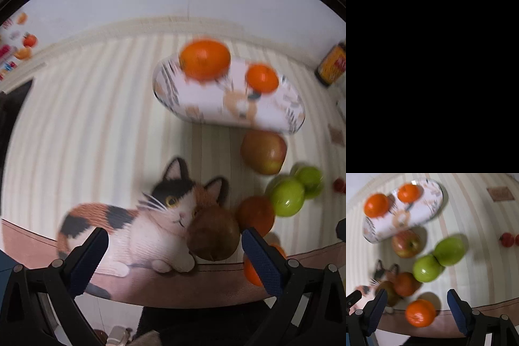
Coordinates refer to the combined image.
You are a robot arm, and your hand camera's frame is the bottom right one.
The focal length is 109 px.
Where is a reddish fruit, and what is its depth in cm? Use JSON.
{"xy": [404, 283], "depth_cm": 21.5}
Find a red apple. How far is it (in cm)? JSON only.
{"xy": [406, 244], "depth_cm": 20.9}
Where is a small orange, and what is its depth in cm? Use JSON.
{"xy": [420, 312], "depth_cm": 19.5}
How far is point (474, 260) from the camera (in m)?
0.199
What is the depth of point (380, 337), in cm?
121.4
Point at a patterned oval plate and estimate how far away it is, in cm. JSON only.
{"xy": [428, 201], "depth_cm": 24.7}
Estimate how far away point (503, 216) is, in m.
0.170
